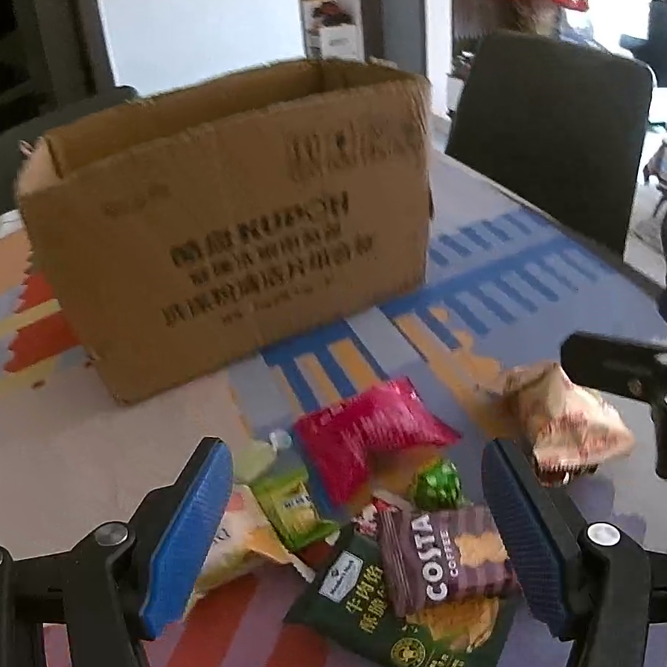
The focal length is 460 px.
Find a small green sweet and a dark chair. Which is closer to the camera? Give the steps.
Small green sweet: at (441, 484), depth ≈ 19.3 cm
Dark chair: at (556, 149), depth ≈ 67.8 cm
Depths: 19.3 < 67.8
Closer to the camera: small green sweet
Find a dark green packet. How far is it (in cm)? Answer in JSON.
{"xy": [407, 625], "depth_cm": 15.1}
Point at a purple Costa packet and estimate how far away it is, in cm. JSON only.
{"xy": [448, 562], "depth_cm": 16.0}
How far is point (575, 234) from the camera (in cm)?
37.5
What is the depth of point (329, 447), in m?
0.219
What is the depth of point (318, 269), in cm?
27.2
